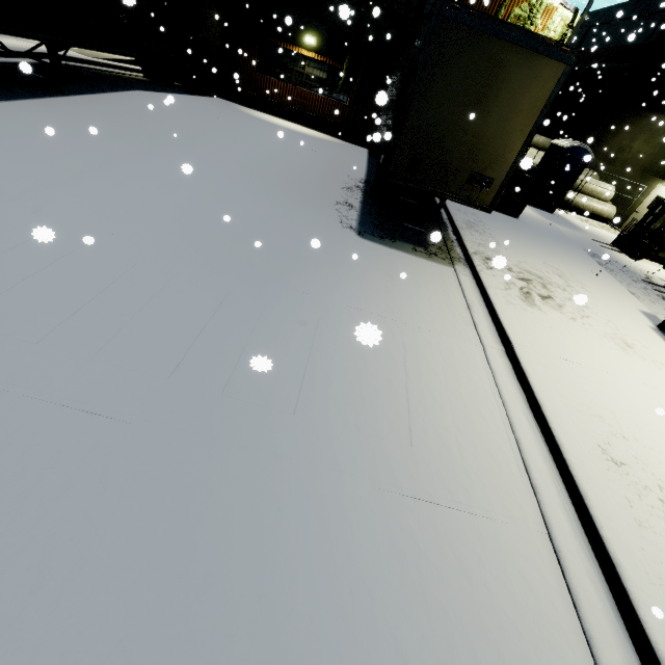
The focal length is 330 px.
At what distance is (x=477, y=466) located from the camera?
387 cm

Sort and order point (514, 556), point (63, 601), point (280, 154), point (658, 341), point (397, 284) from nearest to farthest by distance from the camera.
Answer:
point (63, 601) < point (514, 556) < point (397, 284) < point (658, 341) < point (280, 154)

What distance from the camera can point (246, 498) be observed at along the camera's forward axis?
2930 millimetres

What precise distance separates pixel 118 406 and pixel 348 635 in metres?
2.76

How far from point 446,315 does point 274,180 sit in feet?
20.6

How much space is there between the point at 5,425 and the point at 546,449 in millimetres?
5752

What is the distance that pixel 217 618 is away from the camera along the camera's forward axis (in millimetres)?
2293

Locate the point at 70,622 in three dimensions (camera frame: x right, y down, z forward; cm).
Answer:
(-166, 183, 210)

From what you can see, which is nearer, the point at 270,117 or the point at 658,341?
the point at 658,341

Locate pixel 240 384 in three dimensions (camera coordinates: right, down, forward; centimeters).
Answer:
(-105, 60, 380)

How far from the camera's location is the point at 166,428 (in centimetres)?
320

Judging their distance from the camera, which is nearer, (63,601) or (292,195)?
(63,601)

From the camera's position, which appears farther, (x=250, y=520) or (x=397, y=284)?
(x=397, y=284)

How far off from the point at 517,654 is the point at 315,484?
2.03 metres

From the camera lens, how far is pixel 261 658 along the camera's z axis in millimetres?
2209

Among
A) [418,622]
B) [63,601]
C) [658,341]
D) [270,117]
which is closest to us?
[63,601]

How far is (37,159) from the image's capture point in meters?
6.50

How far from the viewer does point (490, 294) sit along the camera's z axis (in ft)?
22.6

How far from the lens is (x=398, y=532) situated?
10.1ft

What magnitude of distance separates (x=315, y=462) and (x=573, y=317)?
22.5 feet

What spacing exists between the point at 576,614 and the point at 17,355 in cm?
581

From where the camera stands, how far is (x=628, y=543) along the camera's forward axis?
329cm

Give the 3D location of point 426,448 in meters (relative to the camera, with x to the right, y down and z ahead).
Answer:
(1.09, 1.35, 3.86)
